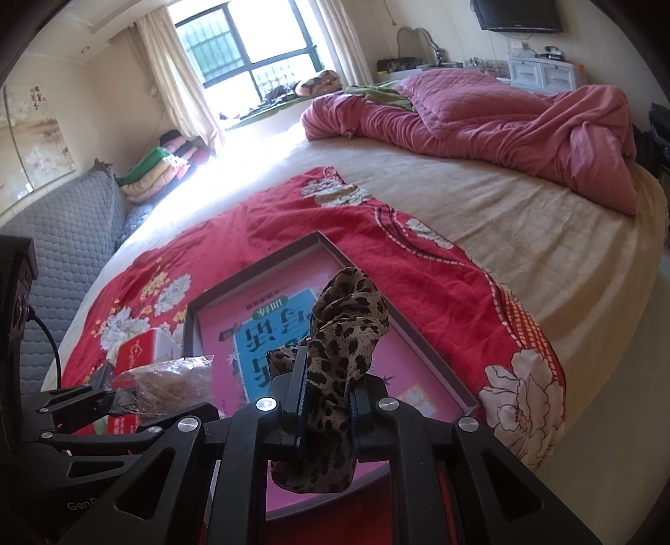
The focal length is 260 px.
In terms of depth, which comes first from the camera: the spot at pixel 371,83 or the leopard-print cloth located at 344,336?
The leopard-print cloth located at 344,336
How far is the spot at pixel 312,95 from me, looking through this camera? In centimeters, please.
233.2 centimeters
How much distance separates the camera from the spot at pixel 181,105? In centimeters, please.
178.3 centimeters
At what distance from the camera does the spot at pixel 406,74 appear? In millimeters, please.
1894 millimeters
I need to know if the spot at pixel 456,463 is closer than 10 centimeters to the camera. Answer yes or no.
Yes
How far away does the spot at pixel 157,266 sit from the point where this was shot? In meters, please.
0.560 meters
